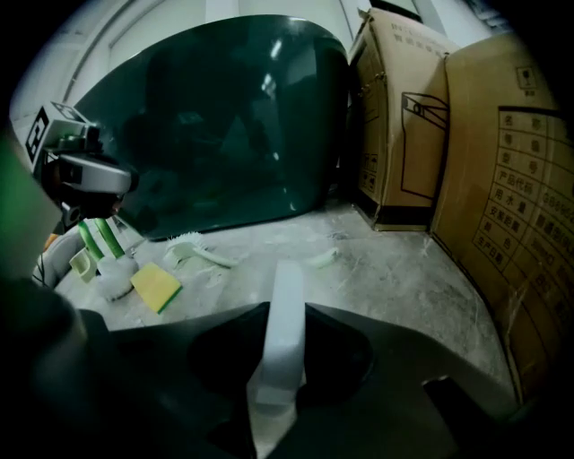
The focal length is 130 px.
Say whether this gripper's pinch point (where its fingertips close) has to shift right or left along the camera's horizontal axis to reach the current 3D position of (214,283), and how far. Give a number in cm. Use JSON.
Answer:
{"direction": "left", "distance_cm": 11.9}

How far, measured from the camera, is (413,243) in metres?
0.25

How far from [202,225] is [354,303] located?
0.41m

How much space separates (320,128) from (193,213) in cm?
39.4

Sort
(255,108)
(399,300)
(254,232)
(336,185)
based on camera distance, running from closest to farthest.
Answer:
(399,300) → (255,108) → (254,232) → (336,185)

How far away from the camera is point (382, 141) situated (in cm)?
22.5

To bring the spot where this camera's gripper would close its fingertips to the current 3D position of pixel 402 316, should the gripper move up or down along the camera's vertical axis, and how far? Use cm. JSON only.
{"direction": "down", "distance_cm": 6.0}

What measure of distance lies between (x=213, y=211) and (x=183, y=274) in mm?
181

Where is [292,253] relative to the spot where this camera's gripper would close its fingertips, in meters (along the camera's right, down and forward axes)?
(0.017, -0.011, 0.168)

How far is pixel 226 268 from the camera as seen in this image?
240mm

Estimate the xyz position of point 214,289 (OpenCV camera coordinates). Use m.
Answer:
(-0.121, 0.094, 0.201)

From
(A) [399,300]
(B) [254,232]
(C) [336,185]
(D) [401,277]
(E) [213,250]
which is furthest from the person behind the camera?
(C) [336,185]

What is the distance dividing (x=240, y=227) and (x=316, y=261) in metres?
0.26

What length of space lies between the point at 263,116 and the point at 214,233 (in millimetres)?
325

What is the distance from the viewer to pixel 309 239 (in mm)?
309

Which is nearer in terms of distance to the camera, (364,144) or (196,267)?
(196,267)

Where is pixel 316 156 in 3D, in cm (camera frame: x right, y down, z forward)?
(7.1, -19.2, 31.0)

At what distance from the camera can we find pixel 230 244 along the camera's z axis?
31.8 cm

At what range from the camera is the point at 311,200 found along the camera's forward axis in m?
0.40

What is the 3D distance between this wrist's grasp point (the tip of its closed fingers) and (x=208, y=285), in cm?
16.9

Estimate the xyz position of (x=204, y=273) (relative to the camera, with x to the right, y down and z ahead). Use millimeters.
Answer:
(-161, 79, 232)

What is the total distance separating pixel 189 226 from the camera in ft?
1.15

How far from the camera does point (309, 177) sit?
1.130ft

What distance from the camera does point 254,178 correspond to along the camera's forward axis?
12.21 inches

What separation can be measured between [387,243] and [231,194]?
39.0cm

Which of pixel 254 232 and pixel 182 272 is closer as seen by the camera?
pixel 182 272

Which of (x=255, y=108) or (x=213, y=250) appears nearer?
(x=255, y=108)
